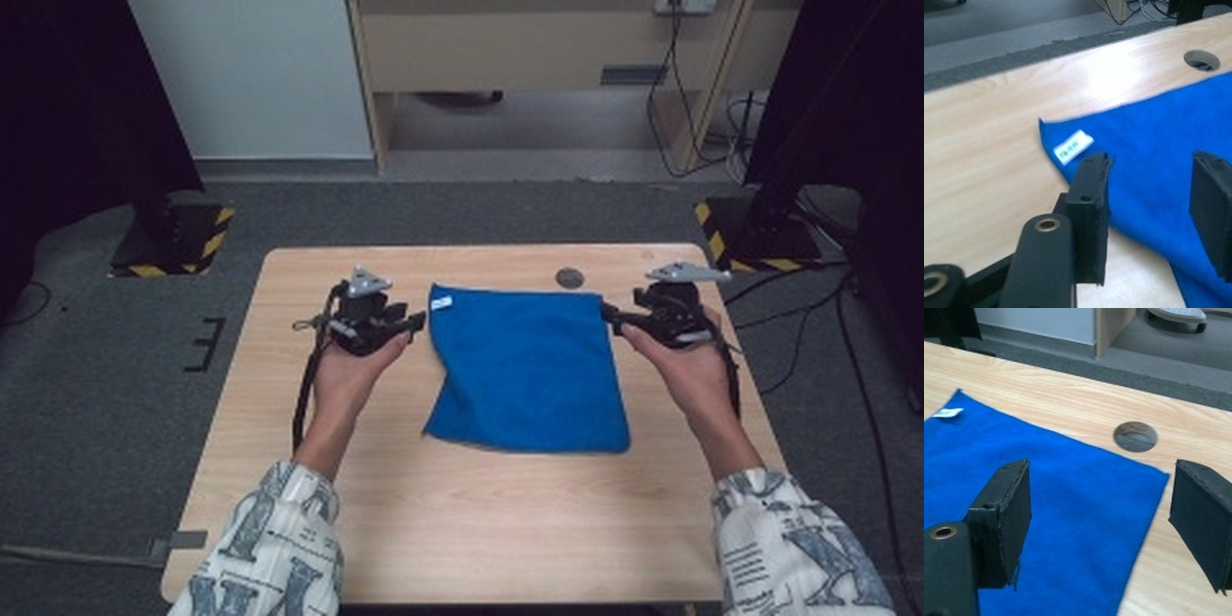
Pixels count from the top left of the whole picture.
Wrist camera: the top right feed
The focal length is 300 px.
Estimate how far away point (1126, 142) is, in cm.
29.1
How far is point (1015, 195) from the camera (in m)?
0.245
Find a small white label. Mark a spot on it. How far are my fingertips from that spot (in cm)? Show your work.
Where the fingertips would meet: at (1145, 179), depth ≈ 11.4 cm
Small white label: at (1073, 147), depth ≈ 27.2 cm
Forward = object depth - fingertip depth = 27.2 - 11.4 = 15.8 cm
Right of the fingertips ≈ -5.2 cm
Down from the fingertips ≈ -1.8 cm
Distance = √(forward² + right² + down²) = √(15.8² + (-5.2)² + (-1.8)²) = 16.7 cm
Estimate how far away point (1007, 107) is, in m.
0.307
